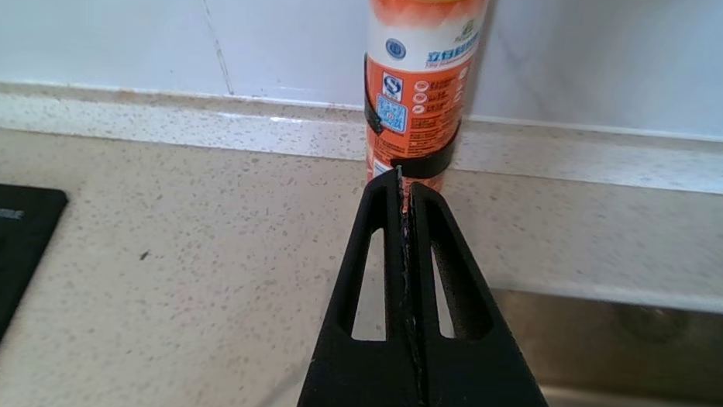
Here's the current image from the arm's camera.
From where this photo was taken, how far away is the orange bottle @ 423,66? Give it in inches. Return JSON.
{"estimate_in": 9.0}
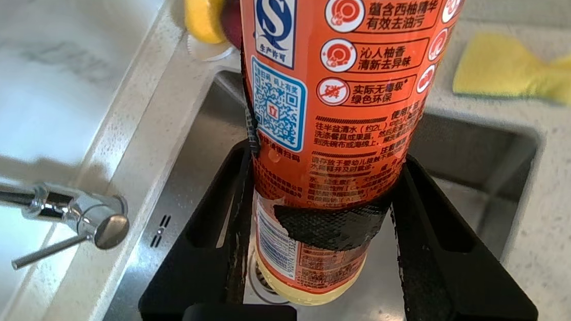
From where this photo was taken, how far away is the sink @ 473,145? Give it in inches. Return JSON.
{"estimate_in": 13.9}
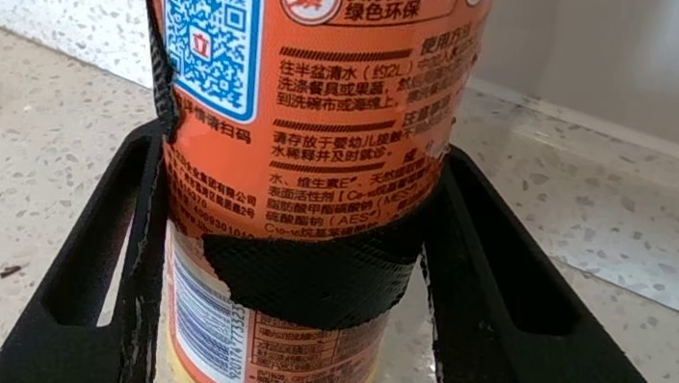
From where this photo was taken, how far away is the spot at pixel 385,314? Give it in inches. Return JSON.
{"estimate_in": 5.4}
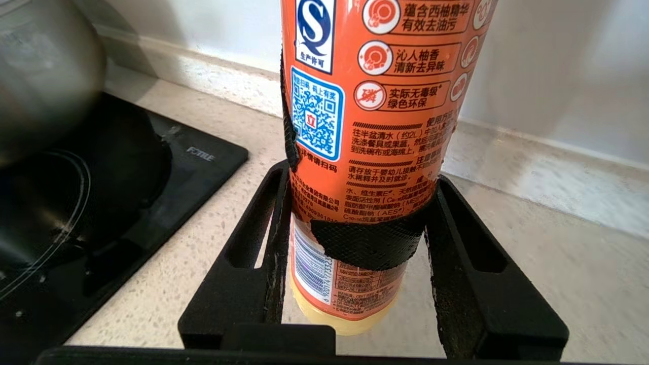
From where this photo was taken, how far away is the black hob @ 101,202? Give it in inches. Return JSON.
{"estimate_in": 10.5}
